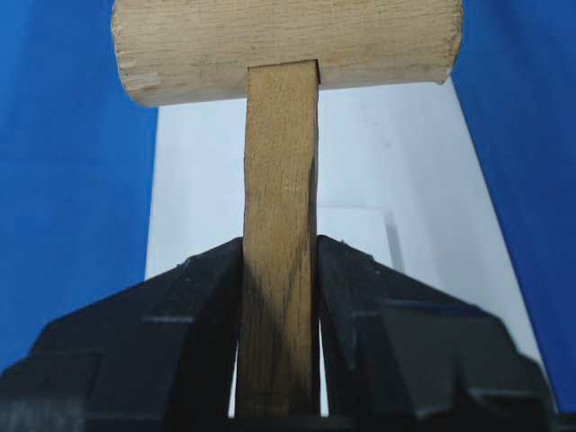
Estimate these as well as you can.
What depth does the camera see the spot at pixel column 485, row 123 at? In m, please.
0.429 m.
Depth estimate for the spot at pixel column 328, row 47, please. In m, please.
0.147 m.
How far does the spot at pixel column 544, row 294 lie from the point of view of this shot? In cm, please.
34.8 cm.
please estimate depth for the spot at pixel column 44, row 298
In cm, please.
32.7 cm.
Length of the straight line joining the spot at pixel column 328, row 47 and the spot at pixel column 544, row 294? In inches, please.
10.3 in.
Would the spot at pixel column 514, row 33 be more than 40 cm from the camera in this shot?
Yes.
